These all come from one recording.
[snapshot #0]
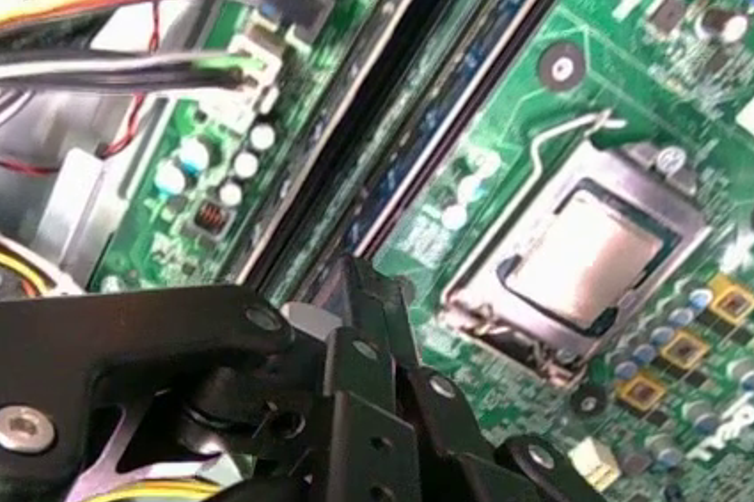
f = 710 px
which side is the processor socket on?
right
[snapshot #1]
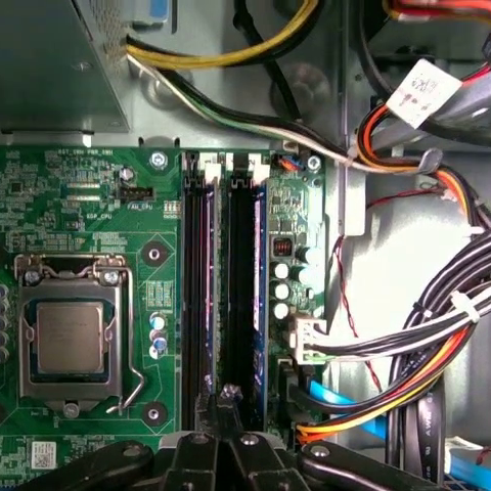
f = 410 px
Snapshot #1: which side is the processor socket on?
left
